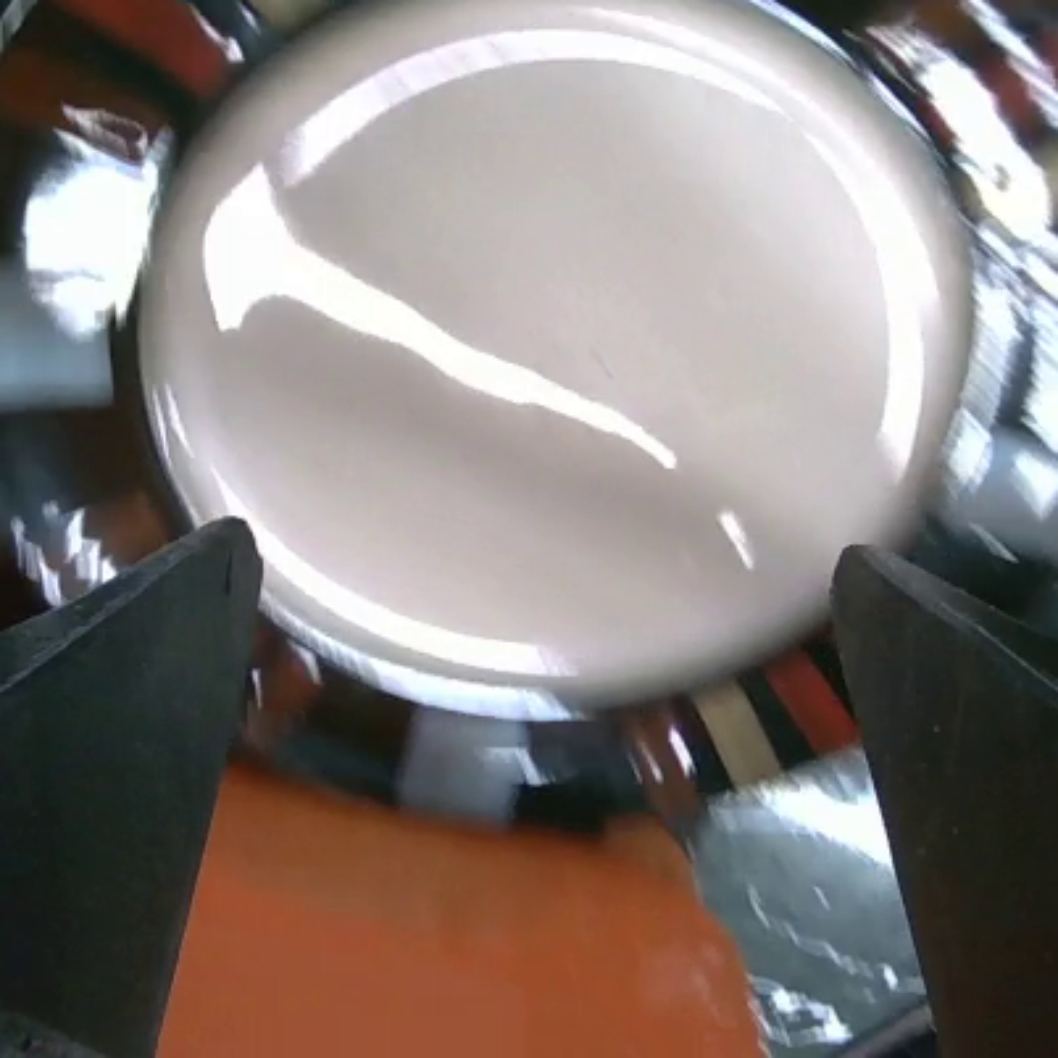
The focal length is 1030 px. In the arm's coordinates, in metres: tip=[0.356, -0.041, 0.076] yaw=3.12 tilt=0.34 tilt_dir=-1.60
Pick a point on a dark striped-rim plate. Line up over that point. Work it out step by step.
Dark striped-rim plate: at (551, 322)
Where the gripper would land: (537, 360)
Gap right in the picture ~ 0.003 m
Gap up in the picture ~ 0.008 m
Picture right, in the arm's axes = (cos(yaw), sin(yaw)) = (cos(3.12), sin(3.12)) = (-1.000, 0.022)
Picture up, in the arm's axes = (-sin(yaw), cos(yaw)) = (-0.022, -1.000)
Move = gap right * picture right + gap up * picture up = 0.003 * (-1.000, 0.022) + 0.008 * (-0.022, -1.000) = (-0.003, -0.008) m
Goal = tip + move = (0.356, -0.041) + (-0.003, -0.008) = (0.353, -0.049) m
Length of the move = sqrt((-0.003)**2 + (-0.008)**2) = 0.009 m
Already lined up (within 0.02 m)? 0.009 < 0.02, so yes
